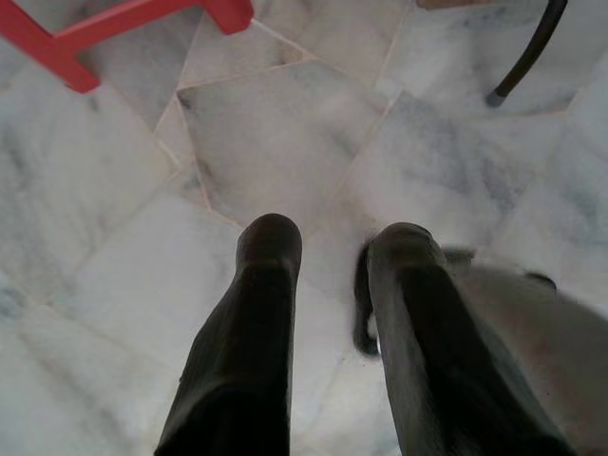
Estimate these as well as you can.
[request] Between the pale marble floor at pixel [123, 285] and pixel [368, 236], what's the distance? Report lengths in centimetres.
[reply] It comes to 44.1 cm.
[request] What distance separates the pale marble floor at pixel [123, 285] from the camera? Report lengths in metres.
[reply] Somewhere near 0.680 m.
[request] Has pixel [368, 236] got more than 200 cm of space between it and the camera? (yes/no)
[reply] No
